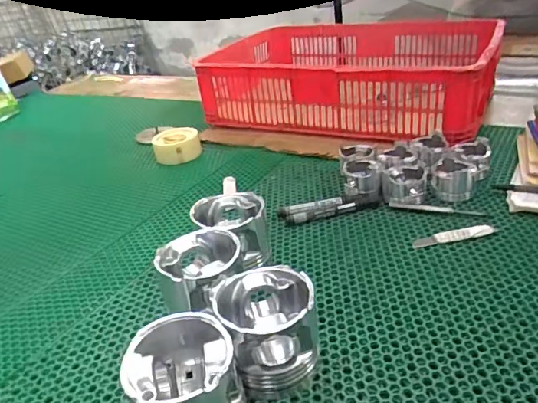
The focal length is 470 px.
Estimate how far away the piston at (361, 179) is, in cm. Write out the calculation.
Opposite edges: (343, 177), (380, 177)
True size ~ 6.0 cm
Size in pixels = 380 - 343 = 37 px
Depth = focal length * true size / size in pixels = 470 * 6.0 / 37 = 76.2 cm
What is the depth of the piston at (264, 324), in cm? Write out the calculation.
Opposite edges: (263, 266), (263, 400)
True size ~ 13.2 cm
Size in pixels = 400 - 266 = 134 px
Depth = focal length * true size / size in pixels = 470 * 13.2 / 134 = 46.3 cm
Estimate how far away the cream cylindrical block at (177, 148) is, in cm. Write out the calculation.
Opposite edges: (151, 145), (201, 145)
True size ~ 10.5 cm
Size in pixels = 201 - 151 = 50 px
Depth = focal length * true size / size in pixels = 470 * 10.5 / 50 = 98.7 cm
